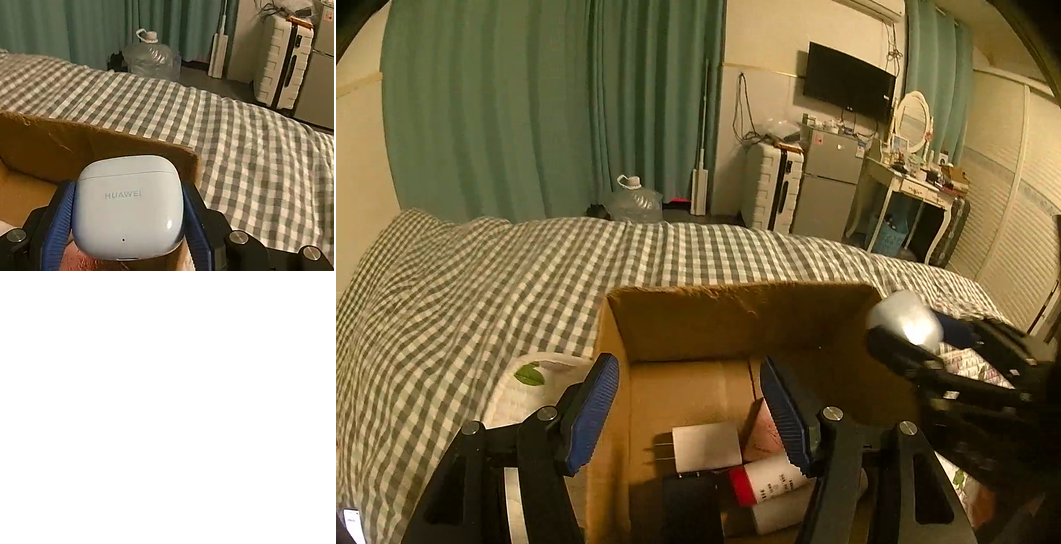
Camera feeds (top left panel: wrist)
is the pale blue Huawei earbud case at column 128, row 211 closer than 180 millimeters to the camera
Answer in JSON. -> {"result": true}
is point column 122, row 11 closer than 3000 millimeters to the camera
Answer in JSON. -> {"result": true}
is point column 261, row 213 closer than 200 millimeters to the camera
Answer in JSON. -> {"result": false}
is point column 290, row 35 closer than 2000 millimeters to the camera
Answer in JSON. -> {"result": true}
